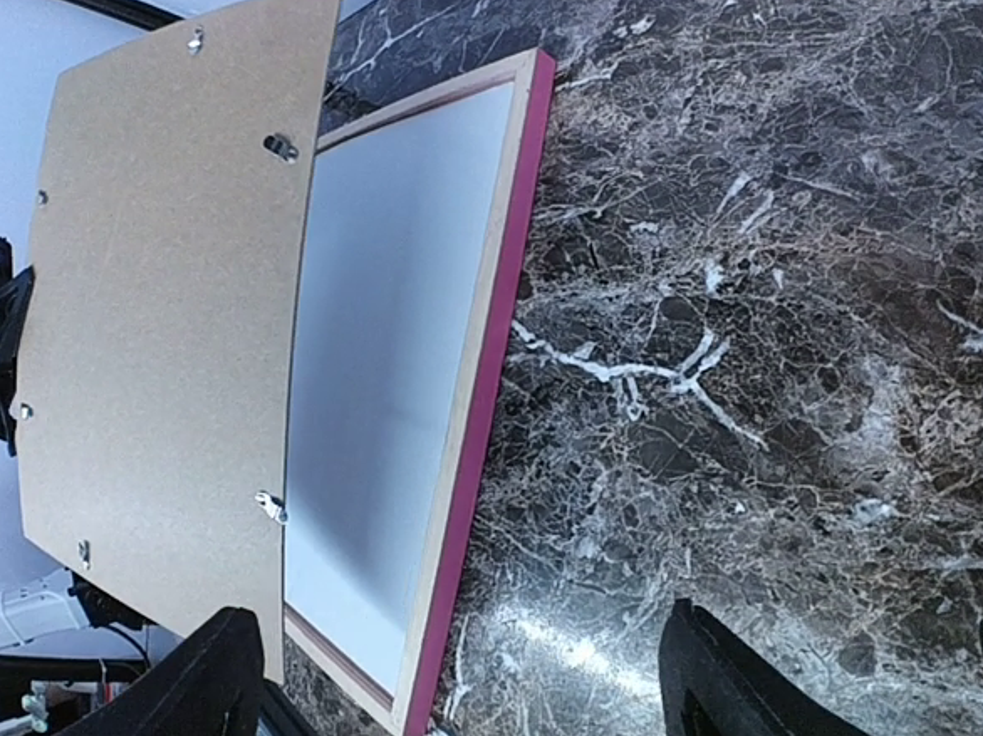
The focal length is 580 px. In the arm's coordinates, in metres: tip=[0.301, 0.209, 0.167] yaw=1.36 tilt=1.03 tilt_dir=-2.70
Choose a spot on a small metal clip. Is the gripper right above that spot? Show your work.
Small metal clip: at (270, 505)
Spot straight below the gripper: (744, 564)
Offset right in the image ≈ -0.194 m
Offset up in the image ≈ 0.029 m
Image right, in the arm's axes = (cos(yaw), sin(yaw)) = (cos(1.36), sin(1.36)) = (0.209, 0.978)
Image up, in the arm's axes = (-sin(yaw), cos(yaw)) = (-0.978, 0.209)
Move = offset right * image right + offset up * image up = -0.194 * (0.209, 0.978) + 0.029 * (-0.978, 0.209) = (-0.069, -0.184) m
Target = tip + move = (0.301, 0.209) + (-0.069, -0.184) = (0.232, 0.025) m
Distance to move = sqrt((-0.069)^2 + (-0.184)^2) = 0.197 m
Lined up (within 0.02 m)? 0.197 >= 0.02, so no
